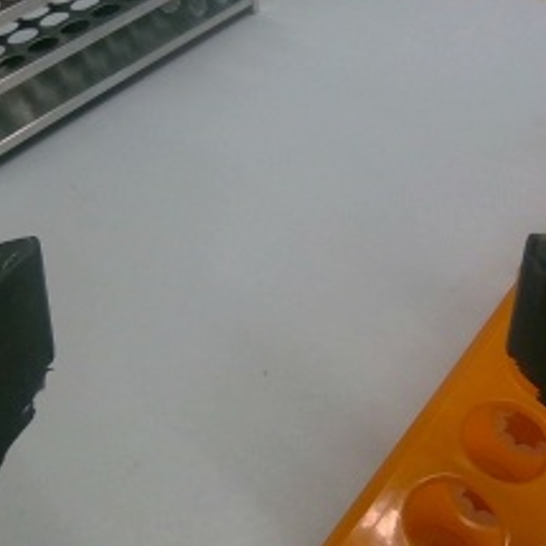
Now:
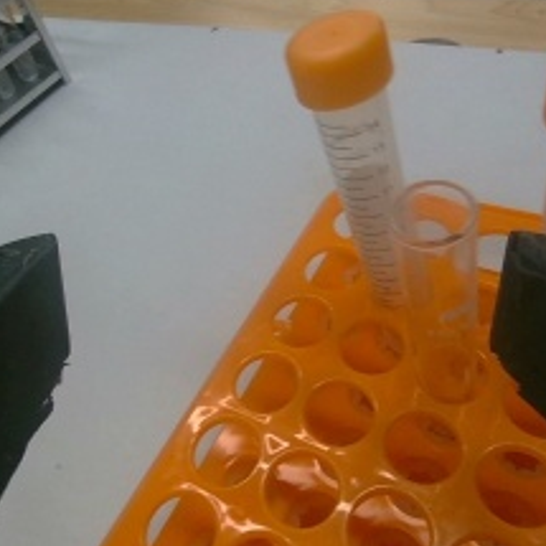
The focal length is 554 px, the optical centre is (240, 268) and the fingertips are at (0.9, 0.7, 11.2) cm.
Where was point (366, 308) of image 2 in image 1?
out of view
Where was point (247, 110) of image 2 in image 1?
[462, 60]
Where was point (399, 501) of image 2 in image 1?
out of view
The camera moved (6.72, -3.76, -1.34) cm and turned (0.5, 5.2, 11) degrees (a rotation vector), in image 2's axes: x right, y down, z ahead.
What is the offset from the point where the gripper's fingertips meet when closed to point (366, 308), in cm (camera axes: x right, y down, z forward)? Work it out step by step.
Match in image 1: out of view, so can't triangulate
Depth ≈ 16.6 cm
Right of the camera = (x - centre x) × depth / focal length = (366 - 240) × 16.6 / 554 = 3.8 cm
Down from the camera = (y - centre y) × depth / focal length = (308 - 268) × 16.6 / 554 = 1.2 cm
Offset = (right, down, depth) - fingertips = (3.8, 1.2, 16.6) - (0.9, 0.7, 11.2) = (2.9, 0.5, 5.4) cm
Between the fingers? no
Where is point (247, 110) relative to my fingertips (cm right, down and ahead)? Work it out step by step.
Match in image 1: (462, 60)
Lens distortion: small
Without the rotation = (462, 60) rotated by (-0.5, -5.2, -11) degrees = (364, 39)
Disparity in x = 364 - 247 = 117 px
Pixels from centre = 364 - 240 = 124 px
Depth = (focal length × move right - pixels from centre × move ahead) / disparity = (554 × 6.72 - 124 × (-1.34)) / 117 = (3722.88 - (-166.16)) / 117 = 3889.04 / 117 = 33.2 cm
Right of the camera = (x - centre x) × depth / focal length = (247 - 240) × 33.2 / 554 = 0.4 cm
Down from the camera = (y - centre y) × depth / focal length = (110 - 268) × 33.2 / 554 = -9.5 cm
Offset = (right, down, depth) - fingertips = (0.4, -9.5, 33.2) - (0.9, 0.7, 11.2) = (-0.5, -10.2, 22.0) cm
Between the fingers? no
